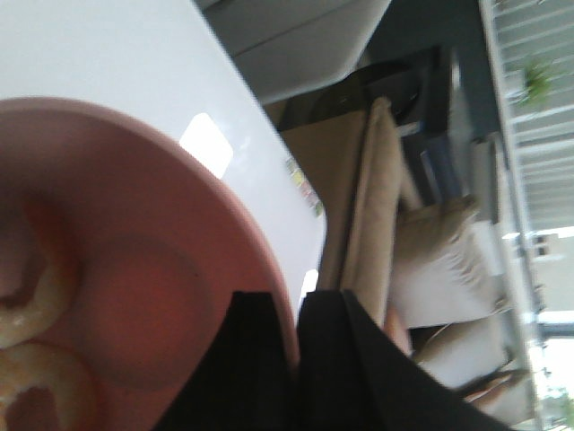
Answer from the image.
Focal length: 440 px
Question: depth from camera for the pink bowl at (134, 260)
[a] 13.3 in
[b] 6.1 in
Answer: b

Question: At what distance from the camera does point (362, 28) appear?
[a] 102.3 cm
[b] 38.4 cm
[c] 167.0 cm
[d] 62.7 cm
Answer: a

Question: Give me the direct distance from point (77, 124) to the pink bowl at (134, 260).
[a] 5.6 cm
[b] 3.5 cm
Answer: a

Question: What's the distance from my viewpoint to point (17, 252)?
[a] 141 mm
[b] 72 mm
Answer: a

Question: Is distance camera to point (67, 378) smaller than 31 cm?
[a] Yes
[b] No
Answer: a

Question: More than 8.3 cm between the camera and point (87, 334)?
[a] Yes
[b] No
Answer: a

